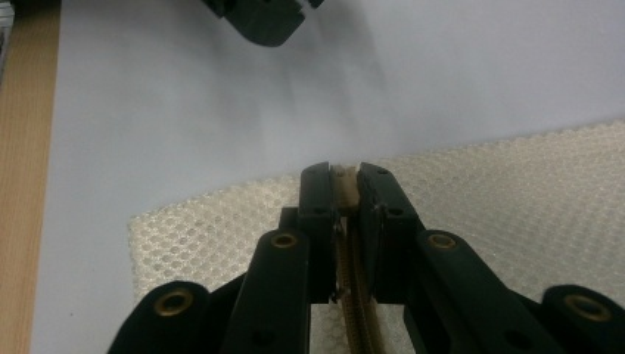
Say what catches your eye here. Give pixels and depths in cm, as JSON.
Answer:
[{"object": "zipper", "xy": [351, 295], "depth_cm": 9.2}]

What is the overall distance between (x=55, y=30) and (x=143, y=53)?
0.07m

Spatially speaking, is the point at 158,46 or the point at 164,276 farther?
the point at 158,46

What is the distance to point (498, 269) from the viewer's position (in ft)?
0.36

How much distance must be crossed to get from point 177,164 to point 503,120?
0.466 ft

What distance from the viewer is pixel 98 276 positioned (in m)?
0.12

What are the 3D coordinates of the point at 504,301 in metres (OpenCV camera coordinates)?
(0.030, 0.020, 0.050)

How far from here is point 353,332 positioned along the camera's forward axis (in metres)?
0.09

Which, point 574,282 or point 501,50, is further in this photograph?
point 501,50

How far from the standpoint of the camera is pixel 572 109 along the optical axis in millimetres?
138

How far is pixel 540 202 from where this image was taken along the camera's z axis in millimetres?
119

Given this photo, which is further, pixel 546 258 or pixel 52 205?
pixel 52 205

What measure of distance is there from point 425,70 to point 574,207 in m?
0.08

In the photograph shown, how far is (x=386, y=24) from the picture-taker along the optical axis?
0.16 metres

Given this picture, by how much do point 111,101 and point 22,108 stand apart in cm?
5.9

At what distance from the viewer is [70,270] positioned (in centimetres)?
12.5

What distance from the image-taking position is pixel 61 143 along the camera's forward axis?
5.64 inches

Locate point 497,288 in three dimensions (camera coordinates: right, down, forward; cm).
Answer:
(3.1, 1.9, 5.3)
